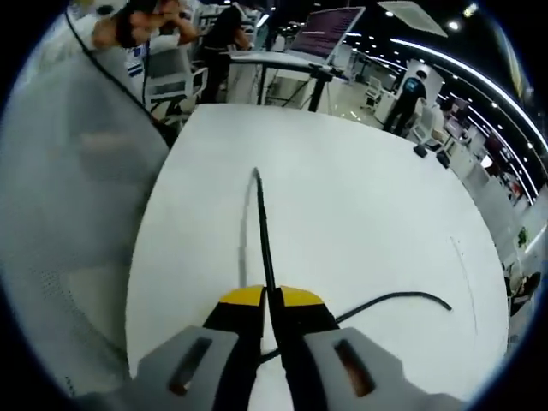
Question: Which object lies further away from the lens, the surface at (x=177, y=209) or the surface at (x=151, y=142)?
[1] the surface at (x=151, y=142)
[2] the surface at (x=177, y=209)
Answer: [1] the surface at (x=151, y=142)

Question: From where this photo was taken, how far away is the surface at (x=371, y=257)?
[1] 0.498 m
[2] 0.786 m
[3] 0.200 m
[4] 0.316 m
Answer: [3] 0.200 m

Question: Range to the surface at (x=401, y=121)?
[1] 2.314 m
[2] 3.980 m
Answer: [1] 2.314 m

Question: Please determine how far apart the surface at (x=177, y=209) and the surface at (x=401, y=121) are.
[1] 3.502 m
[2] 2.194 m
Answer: [1] 3.502 m

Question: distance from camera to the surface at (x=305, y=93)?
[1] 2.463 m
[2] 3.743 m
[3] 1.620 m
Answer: [3] 1.620 m

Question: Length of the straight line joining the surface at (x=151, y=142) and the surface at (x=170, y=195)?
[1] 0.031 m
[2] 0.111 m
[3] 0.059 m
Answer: [2] 0.111 m

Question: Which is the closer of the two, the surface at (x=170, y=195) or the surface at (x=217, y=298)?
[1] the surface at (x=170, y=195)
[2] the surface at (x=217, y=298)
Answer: [2] the surface at (x=217, y=298)

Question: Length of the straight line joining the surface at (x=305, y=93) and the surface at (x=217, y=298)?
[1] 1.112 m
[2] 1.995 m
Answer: [2] 1.995 m

